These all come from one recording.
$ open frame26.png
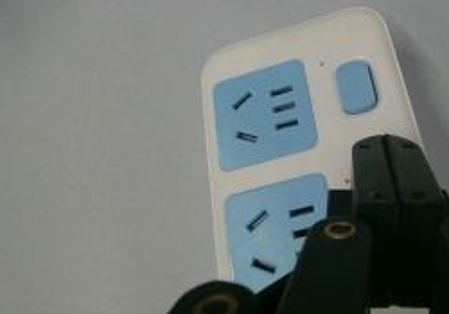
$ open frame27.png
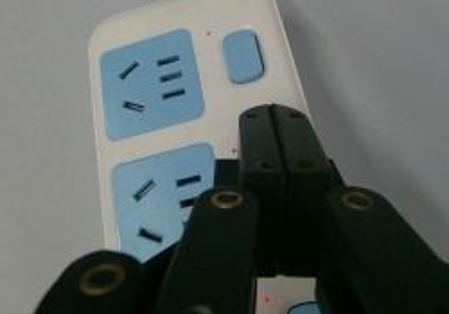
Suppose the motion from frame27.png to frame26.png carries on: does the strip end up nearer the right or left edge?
right
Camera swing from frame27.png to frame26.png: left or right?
left
